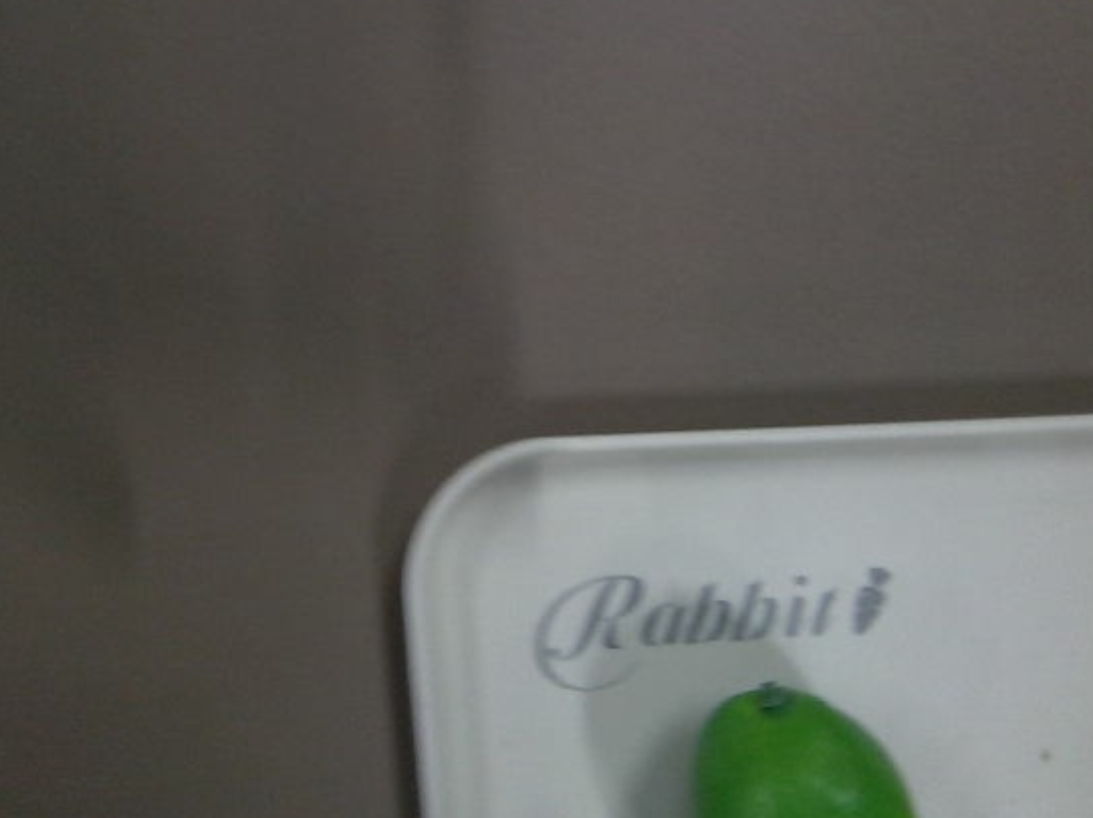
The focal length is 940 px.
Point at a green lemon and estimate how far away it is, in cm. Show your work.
Location: (785, 760)
Edge pixels: (698, 754), (886, 754)
Span in the image = 886 - 698 = 188 px
Real span ≈ 4.4 cm
Depth = focal length · real span / span in the image = 940 · 4.4 / 188 = 22.0 cm
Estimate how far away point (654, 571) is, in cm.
24.5
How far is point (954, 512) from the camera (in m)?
0.251
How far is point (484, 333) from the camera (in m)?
0.239
